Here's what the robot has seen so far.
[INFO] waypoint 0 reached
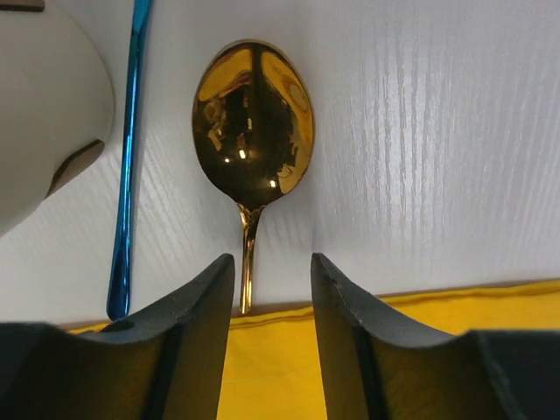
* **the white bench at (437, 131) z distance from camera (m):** 0.129
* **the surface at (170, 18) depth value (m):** 0.114
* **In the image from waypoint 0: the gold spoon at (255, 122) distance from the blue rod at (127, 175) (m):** 0.061
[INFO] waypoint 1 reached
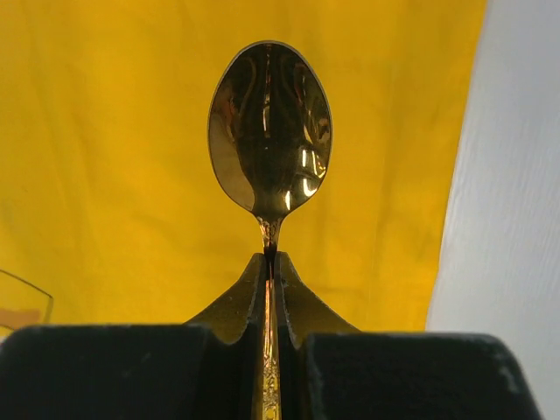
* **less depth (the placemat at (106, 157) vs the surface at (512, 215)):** surface at (512, 215)
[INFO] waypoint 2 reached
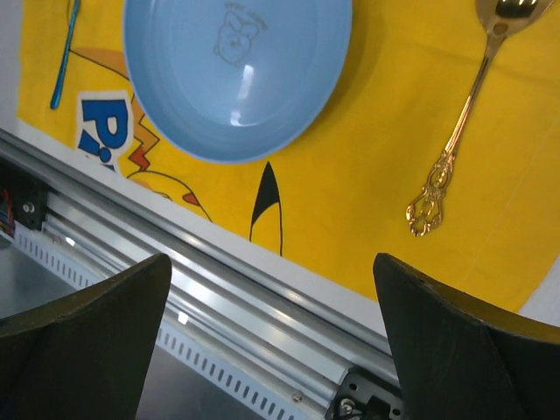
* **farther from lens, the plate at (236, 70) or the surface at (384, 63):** plate at (236, 70)
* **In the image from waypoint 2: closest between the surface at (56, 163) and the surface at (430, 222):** surface at (430, 222)
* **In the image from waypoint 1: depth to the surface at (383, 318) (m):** 0.258
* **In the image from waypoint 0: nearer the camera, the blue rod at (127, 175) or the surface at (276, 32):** surface at (276, 32)
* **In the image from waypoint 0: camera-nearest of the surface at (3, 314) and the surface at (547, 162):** surface at (547, 162)
